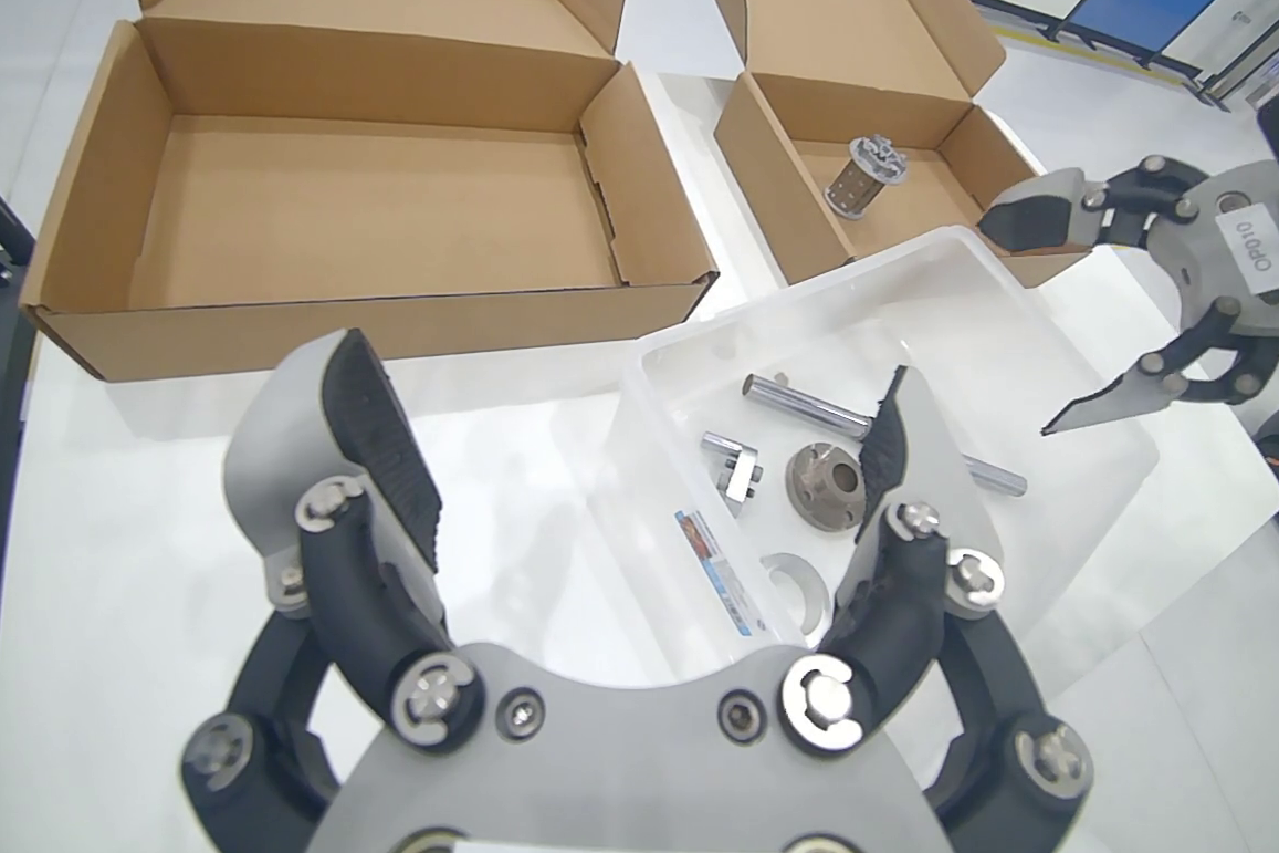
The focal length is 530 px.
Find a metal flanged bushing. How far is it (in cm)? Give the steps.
Pixel: (825, 476)
Edge pixels: (825, 443), (825, 530)
Size in the image = 530 - 443 = 87 px
Real size ~ 5.3 cm
Distance = focal length * real size / size in the image = 530 * 5.3 / 87 = 32.3 cm
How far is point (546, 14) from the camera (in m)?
0.465
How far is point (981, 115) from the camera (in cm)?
55.3
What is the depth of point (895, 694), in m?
0.063
